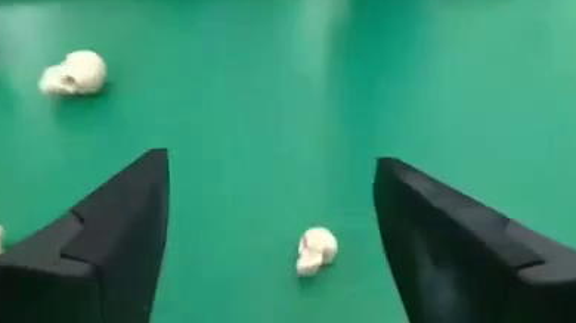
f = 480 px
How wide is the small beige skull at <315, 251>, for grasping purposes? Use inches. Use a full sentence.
The estimated width of the small beige skull at <315, 251> is 0.6 inches.
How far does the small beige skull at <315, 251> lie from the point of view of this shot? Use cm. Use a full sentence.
From where the picture was taken, the small beige skull at <315, 251> is about 18.3 centimeters away.
